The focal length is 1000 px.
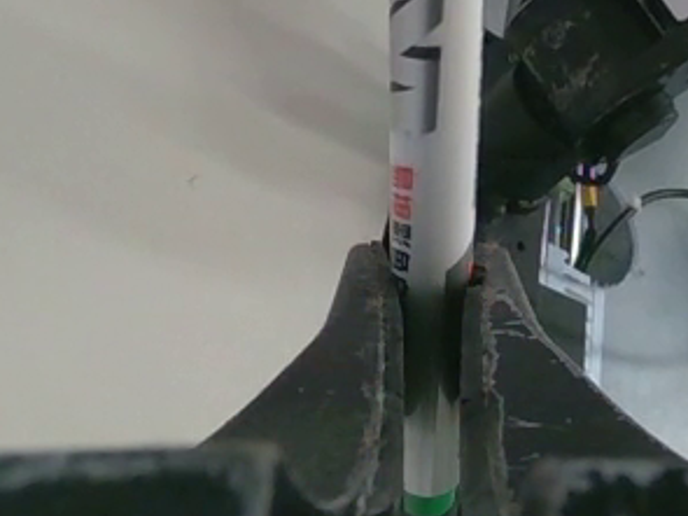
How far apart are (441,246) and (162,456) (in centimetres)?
8.3

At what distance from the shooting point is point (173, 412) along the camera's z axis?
0.41m

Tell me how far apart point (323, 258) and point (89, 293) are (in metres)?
0.11

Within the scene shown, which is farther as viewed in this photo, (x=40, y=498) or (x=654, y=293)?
(x=654, y=293)

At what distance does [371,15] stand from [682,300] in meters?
0.25

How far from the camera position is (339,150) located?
0.51 meters

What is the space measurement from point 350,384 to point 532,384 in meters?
0.02

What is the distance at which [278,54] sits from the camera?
20.70 inches

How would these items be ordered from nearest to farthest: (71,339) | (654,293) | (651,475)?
(651,475) → (71,339) → (654,293)

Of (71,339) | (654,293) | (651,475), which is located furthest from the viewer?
(654,293)

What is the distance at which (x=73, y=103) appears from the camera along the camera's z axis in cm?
45.0

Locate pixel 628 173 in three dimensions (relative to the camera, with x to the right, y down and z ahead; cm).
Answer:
(18.1, -5.3, 62.0)

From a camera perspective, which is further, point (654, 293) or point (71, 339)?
point (654, 293)

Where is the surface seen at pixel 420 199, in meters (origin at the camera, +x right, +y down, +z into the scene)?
(0.009, -0.007, 0.113)

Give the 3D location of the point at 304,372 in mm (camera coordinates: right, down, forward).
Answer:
(-3, 11, 99)

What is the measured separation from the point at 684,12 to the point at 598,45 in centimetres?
4.1

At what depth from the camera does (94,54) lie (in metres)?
0.47

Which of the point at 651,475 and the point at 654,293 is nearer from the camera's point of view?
the point at 651,475

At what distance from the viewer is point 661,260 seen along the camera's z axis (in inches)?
23.37

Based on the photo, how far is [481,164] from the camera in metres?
0.51

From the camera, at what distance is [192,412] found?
41.1cm

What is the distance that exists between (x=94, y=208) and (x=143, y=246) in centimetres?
2.5

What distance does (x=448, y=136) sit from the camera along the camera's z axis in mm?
108
